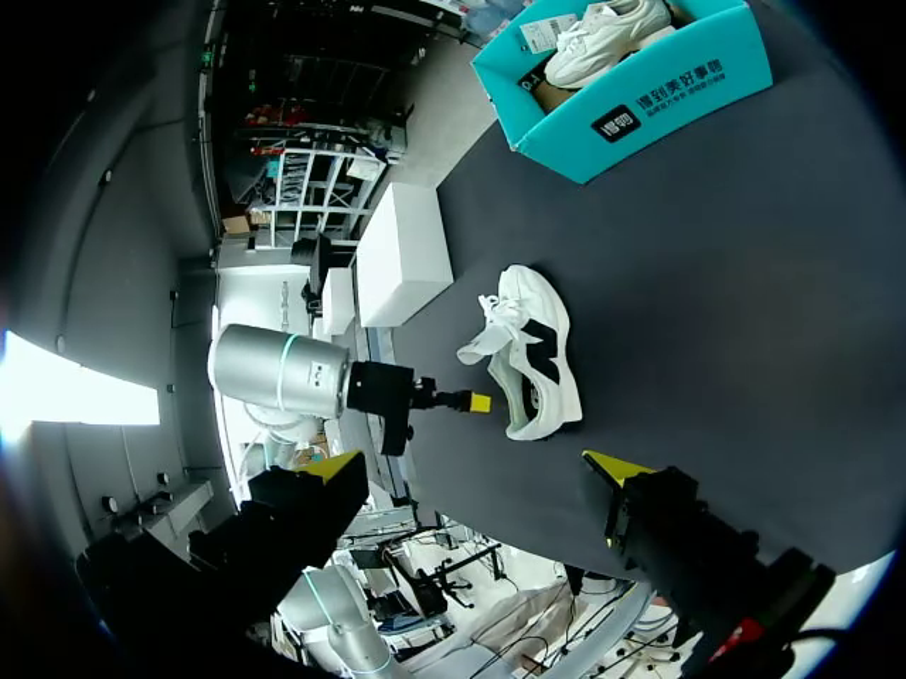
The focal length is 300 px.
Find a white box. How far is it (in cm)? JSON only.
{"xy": [402, 255], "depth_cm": 65.1}
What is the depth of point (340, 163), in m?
2.870
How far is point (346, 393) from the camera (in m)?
0.329
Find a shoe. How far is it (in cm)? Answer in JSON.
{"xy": [528, 318], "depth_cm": 45.6}
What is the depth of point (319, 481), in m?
0.073
